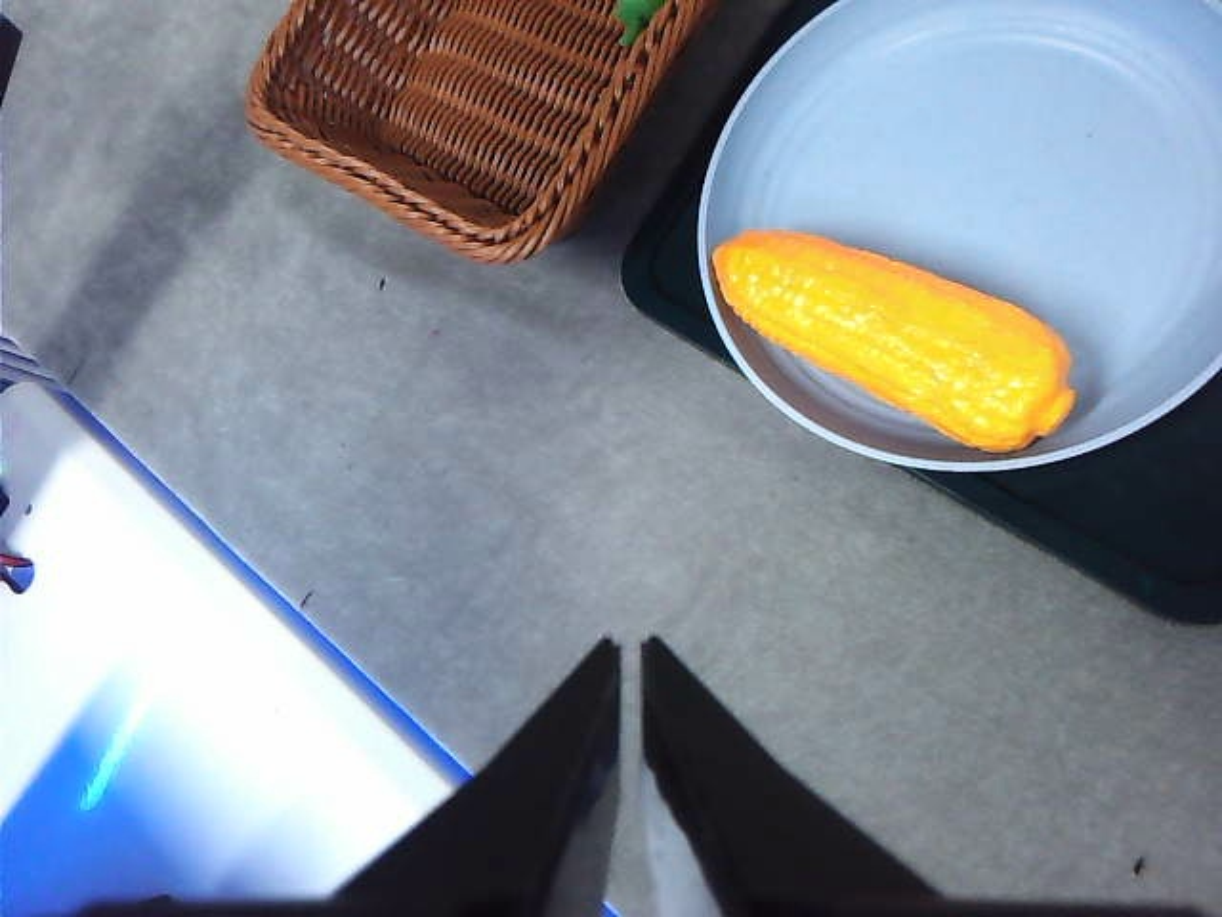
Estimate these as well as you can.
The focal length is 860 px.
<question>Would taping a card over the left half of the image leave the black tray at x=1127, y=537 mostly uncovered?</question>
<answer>yes</answer>
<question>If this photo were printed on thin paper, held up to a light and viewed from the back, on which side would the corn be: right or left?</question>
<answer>left</answer>
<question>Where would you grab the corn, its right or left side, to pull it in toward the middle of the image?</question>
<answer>left</answer>
